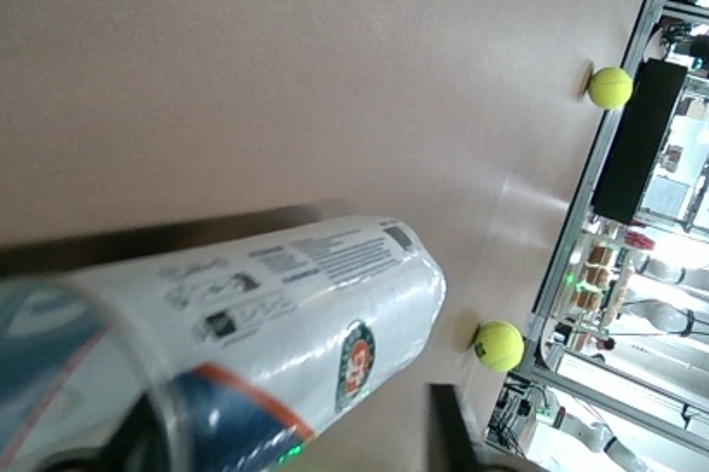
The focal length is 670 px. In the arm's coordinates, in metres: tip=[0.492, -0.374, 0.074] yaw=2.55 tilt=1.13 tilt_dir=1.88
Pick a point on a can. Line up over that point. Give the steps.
Can: at (249, 341)
Where the gripper would land: (252, 410)
Error right in the picture ≈ 0.014 m
Error up in the picture ≈ 0.006 m
Picture right, in the arm's axes = (cos(yaw), sin(yaw)) = (cos(2.55), sin(2.55)) = (-0.830, 0.558)
Picture up, in the arm's axes = (-sin(yaw), cos(yaw)) = (-0.558, -0.830)
Move = error right × picture right + error up × picture up = 0.014 × (-0.830, 0.558) + 0.006 × (-0.558, -0.830) = (-0.015, 0.003) m
Goal = tip + move = (0.492, -0.374) + (-0.015, 0.003) = (0.477, -0.371) m
Length of the move = √((-0.015)² + 0.003²) = 0.015 m
Lined up to begin with (within 0.02 m)? 0.015 < 0.02, so yes
